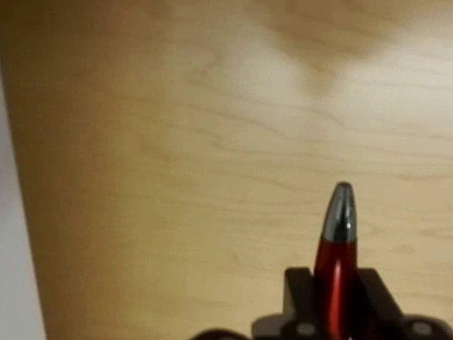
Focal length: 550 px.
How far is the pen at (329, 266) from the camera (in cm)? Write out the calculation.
True size ≈ 1.2 cm
Edges: (314, 265), (356, 269)
Size in pixels = sqrt((356 - 314)^2 + (269 - 265)^2) = 42 px
Distance from the camera = focal length * true size / size in pixels = 550 * 1.2 / 42 = 15.7 cm
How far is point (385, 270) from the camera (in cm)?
34.0
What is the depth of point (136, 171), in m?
0.323
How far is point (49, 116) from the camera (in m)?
0.311
